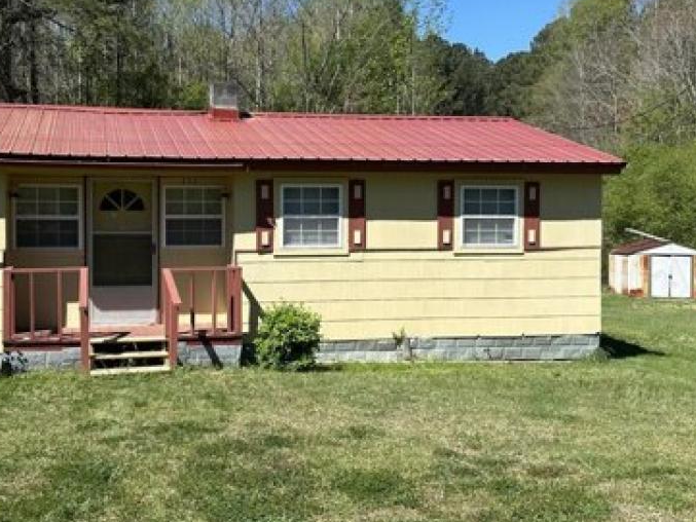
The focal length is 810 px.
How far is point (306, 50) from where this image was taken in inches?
1059

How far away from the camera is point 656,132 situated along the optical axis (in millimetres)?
31943

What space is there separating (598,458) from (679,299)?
16962 mm

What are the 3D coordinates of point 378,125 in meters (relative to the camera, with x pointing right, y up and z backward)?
(0.44, 2.00, -11.93)

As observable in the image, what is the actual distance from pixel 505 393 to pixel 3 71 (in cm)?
1686

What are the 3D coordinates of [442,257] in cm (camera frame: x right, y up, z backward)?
(121, 6, -1068)

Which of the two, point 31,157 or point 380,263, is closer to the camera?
point 31,157

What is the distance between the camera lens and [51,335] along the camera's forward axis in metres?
9.11

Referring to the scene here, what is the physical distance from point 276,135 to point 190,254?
202cm

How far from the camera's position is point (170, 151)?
950cm

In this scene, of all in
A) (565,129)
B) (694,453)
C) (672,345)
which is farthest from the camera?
(565,129)

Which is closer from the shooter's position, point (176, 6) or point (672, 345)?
point (672, 345)

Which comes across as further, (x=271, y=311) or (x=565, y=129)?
(x=565, y=129)

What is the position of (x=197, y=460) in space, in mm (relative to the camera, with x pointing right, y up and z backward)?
(-1076, -1420, -5747)

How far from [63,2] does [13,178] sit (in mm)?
8682

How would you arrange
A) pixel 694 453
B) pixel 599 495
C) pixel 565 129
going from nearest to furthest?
pixel 599 495, pixel 694 453, pixel 565 129

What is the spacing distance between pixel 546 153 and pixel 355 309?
3.32 m

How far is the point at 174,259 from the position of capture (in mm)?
10121

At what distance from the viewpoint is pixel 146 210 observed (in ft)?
33.3

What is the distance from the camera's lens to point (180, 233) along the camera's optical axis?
10.1 m

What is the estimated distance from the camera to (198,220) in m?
10.2

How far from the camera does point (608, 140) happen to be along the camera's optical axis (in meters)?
35.6

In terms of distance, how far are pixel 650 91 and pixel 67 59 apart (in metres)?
23.2
